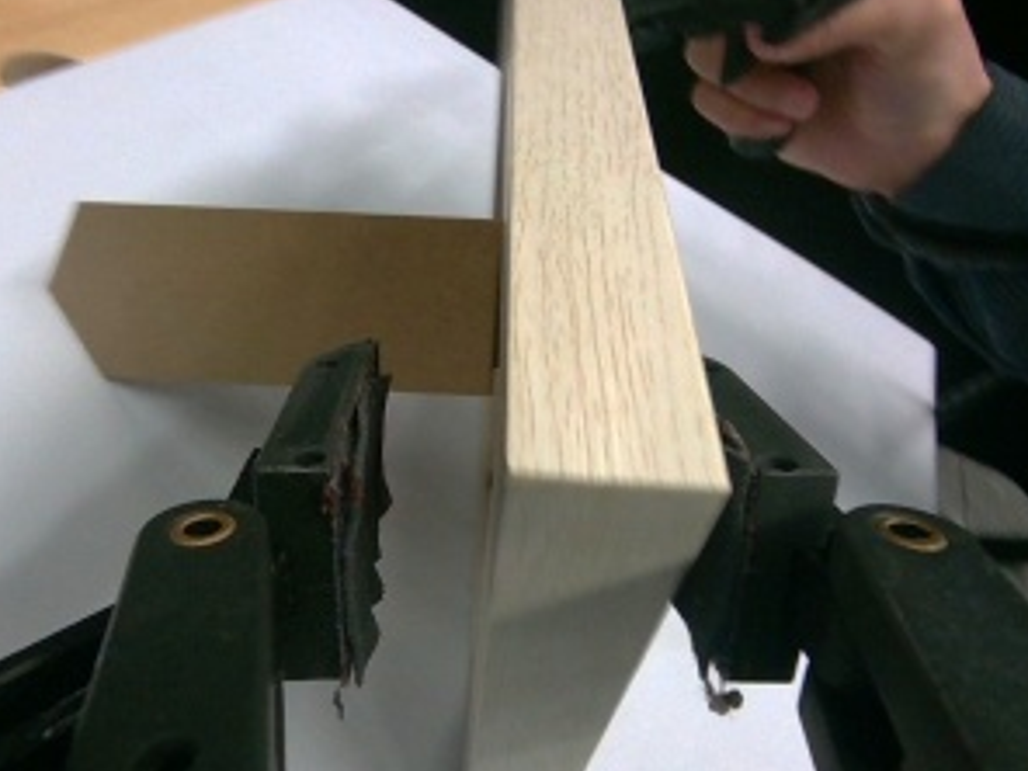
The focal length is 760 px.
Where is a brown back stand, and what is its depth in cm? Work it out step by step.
Position in the image: (265, 296)
Endpoints: (270, 385), (277, 211)
Apparent size = sqrt((277 - 270)^2 + (385 - 211)^2) = 174 px
True size: about 5.6 cm
Distance = focal length * true size / apparent size = 760 * 5.6 / 174 = 24.5 cm
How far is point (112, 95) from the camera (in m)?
0.37
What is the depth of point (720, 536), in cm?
8.2
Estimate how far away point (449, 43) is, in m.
0.54
